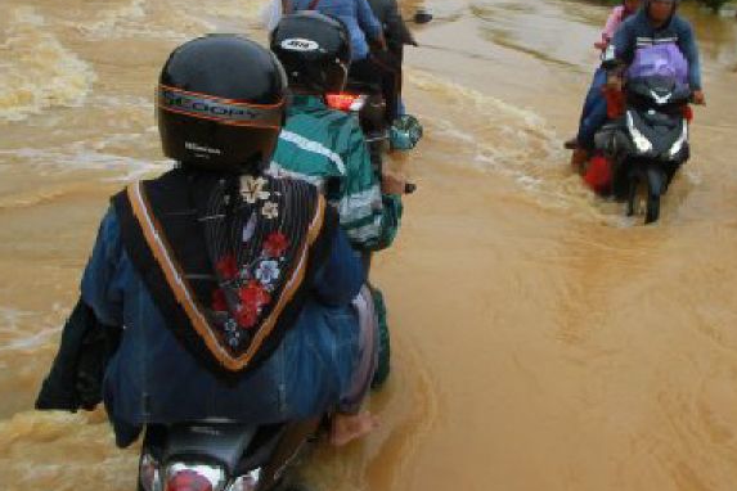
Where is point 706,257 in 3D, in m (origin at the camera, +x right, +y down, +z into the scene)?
(2.02, 0.07, 4.57)

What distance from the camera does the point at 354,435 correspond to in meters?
2.65

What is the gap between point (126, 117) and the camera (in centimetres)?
616

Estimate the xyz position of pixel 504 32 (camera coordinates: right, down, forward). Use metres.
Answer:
(2.37, -3.70, 13.22)

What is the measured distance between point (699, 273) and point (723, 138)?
390 centimetres

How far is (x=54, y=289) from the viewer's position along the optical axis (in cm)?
367

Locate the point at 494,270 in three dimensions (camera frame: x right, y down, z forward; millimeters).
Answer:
(677, 126, 4181)

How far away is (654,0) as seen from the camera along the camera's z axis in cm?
485

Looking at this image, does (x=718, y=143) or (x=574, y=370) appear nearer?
(x=574, y=370)

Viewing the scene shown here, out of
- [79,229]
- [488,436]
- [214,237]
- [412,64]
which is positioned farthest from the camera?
[412,64]

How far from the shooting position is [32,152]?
528 cm

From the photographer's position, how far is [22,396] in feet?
9.85

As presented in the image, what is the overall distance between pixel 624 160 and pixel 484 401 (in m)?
2.71

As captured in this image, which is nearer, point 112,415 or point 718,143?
point 112,415

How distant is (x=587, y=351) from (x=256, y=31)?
799 cm

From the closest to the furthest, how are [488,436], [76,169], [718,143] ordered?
[488,436], [76,169], [718,143]

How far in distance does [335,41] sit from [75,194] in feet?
8.77

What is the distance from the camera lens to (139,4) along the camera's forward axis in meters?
10.7

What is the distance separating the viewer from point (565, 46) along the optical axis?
41.6 ft

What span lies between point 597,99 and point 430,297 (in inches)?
109

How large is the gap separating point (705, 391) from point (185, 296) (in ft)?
7.76

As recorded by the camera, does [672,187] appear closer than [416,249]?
No

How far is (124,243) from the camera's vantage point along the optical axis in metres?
1.79
